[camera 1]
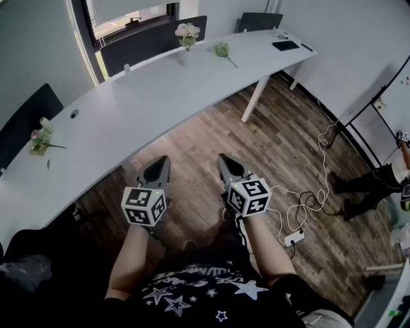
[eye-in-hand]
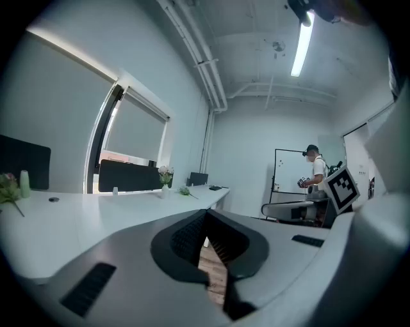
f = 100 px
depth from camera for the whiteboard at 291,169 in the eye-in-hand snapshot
Roughly 1.59m.
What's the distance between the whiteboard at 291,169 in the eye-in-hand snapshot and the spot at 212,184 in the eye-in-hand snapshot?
It comes to 1.82m.
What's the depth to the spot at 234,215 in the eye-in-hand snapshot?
It's about 0.07m away.
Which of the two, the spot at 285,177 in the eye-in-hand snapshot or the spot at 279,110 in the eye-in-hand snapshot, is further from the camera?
The spot at 279,110 in the eye-in-hand snapshot is the more distant one.
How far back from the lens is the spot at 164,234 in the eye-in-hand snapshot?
0.05m from the camera.
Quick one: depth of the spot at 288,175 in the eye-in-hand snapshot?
Somewhere near 1.60m.
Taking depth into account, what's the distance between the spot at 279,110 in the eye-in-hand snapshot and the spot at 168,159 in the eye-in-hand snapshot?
I'd say 3.09m.
